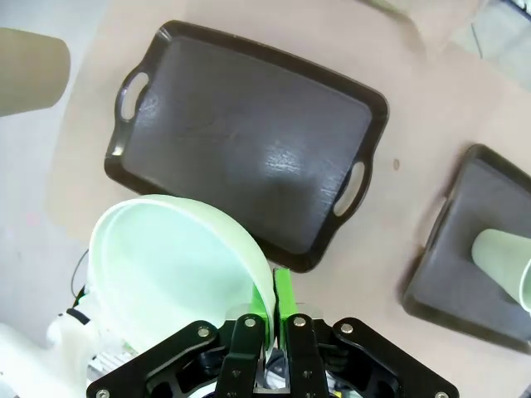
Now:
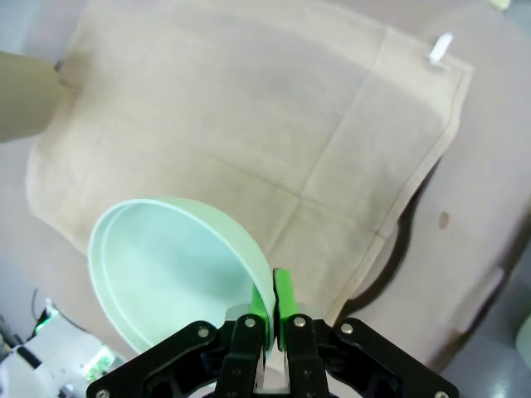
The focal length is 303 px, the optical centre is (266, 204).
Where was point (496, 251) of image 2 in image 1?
[438, 184]
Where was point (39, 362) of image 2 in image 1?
[88, 320]
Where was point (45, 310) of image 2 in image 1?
[83, 287]
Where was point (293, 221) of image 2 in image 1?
[300, 168]
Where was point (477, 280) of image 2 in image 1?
[428, 205]
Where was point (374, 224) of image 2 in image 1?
[350, 166]
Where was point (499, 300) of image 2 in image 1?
[449, 220]
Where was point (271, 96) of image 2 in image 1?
[282, 94]
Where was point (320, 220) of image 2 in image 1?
[316, 167]
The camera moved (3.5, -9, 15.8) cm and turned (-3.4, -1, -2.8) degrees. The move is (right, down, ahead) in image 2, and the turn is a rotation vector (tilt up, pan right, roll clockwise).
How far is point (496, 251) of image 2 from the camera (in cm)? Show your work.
Same point in image 1: (438, 184)
Lens distortion: too large to triangulate
Depth: about 24.5 cm
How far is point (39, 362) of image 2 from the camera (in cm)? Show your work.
Same point in image 1: (88, 320)
Lens distortion: too large to triangulate
Depth: about 36.8 cm
